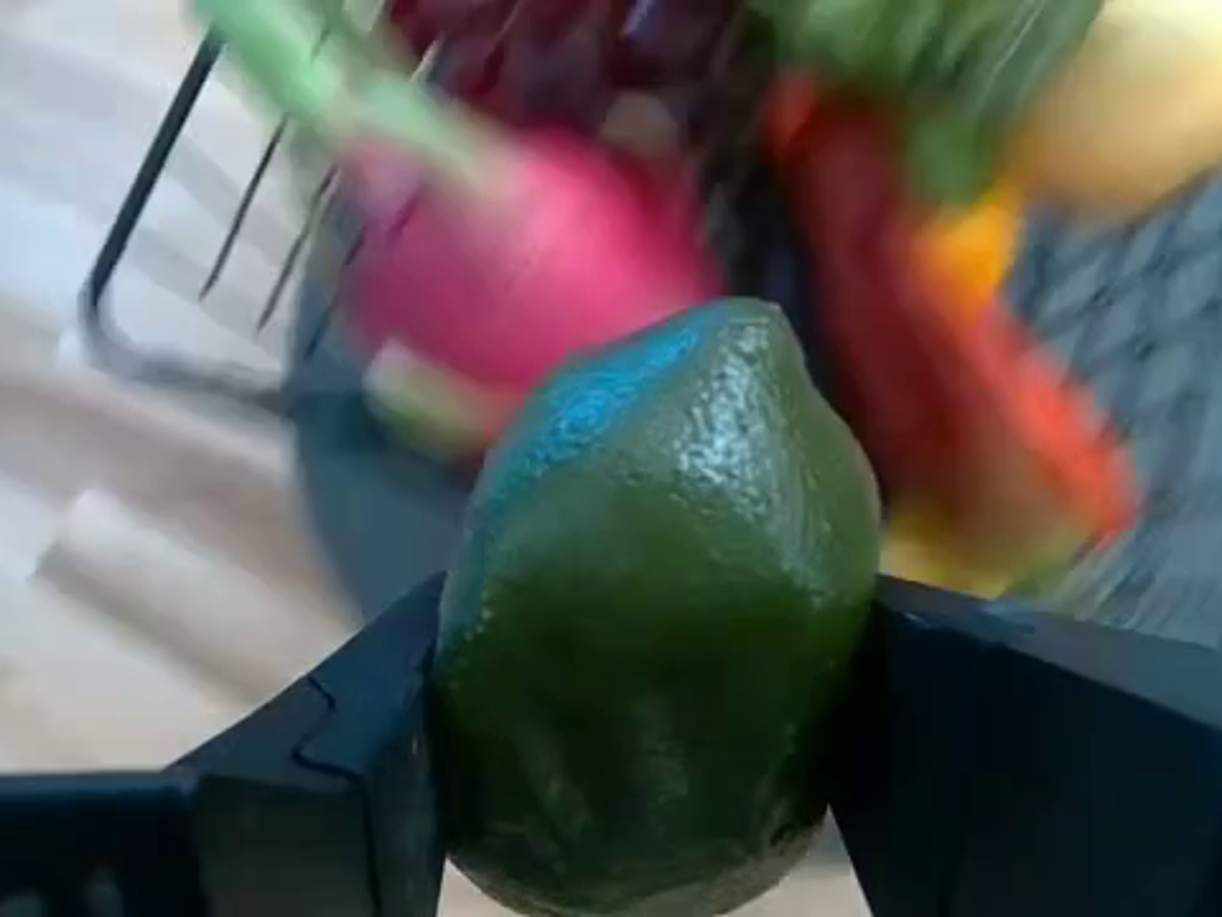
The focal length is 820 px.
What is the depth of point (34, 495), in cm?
36.1
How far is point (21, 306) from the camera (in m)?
0.38
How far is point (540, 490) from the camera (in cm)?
7.8
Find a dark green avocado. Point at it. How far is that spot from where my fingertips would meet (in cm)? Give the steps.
Where the fingertips would meet: at (620, 602), depth ≈ 10.9 cm
Dark green avocado: at (658, 599), depth ≈ 7.4 cm
Ahead = object depth − fingertip depth = 7.4 − 10.9 = -3.5 cm
Right of the fingertips ≈ 0.0 cm
Down from the fingertips ≈ -0.6 cm
Distance = √(ahead² + right² + down²) = √((-3.5)² + 0.0² + (-0.6)²) = 3.6 cm
